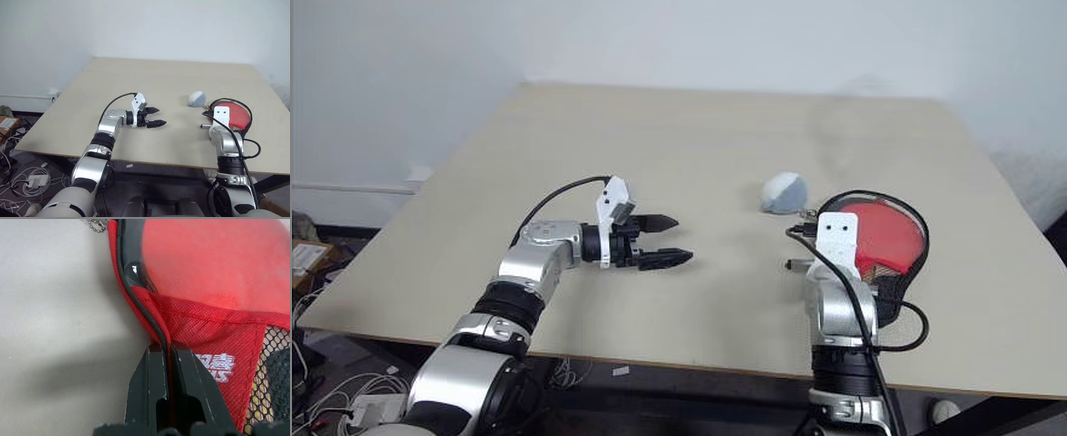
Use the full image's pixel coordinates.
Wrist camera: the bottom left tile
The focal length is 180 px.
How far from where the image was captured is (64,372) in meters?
0.10

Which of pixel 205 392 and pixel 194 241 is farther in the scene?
pixel 194 241

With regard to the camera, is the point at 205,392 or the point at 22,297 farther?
the point at 22,297

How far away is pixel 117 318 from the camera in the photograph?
11.7cm

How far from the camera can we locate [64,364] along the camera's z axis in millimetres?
100

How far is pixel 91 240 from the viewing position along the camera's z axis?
0.426ft

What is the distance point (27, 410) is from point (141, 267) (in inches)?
4.00

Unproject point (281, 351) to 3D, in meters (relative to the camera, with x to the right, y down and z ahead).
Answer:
(0.088, 0.015, 0.112)

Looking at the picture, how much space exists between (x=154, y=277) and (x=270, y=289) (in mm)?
93

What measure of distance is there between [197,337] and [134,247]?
0.225 feet

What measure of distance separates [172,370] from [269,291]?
10.8 centimetres

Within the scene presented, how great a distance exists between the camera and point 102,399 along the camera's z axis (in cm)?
9.8

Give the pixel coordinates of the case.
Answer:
[204,332]

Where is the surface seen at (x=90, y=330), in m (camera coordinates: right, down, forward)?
(-0.032, 0.002, 0.109)

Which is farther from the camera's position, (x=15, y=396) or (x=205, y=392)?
(x=15, y=396)

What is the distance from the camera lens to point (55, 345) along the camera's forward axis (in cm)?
10.2

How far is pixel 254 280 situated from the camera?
0.441ft

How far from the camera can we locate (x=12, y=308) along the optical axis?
102 millimetres
